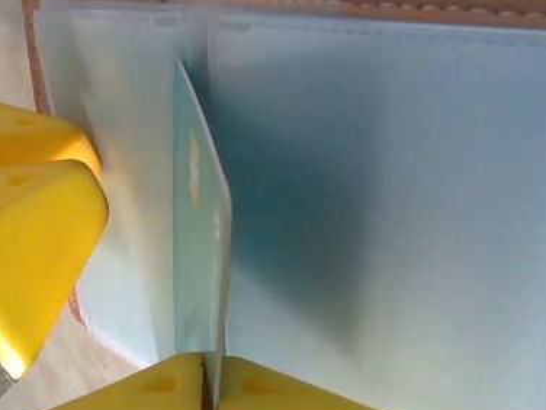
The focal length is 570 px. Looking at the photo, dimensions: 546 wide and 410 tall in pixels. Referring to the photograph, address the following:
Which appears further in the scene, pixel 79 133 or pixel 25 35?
pixel 25 35

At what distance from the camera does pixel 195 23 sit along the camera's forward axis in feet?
0.346

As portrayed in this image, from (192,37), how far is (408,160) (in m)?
0.049

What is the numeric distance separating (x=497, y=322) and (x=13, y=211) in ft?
0.261

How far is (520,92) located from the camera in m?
0.069

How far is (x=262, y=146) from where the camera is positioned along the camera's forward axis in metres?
0.102

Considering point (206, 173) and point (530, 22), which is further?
point (206, 173)

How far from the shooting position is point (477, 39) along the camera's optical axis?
7.1 cm

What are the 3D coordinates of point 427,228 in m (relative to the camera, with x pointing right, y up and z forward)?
(0.021, -0.003, 0.083)

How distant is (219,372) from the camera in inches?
3.10

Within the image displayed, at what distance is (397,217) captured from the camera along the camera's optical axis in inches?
3.40

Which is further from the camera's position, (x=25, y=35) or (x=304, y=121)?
(x=25, y=35)

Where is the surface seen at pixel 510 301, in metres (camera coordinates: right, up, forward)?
(0.030, -0.012, 0.078)

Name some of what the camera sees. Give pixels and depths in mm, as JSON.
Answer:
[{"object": "teal credit card", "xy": [205, 199], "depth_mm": 94}]

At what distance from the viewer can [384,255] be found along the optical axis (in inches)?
3.54

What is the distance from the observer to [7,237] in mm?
98

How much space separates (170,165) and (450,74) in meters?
0.066

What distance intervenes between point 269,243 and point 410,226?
3.1cm
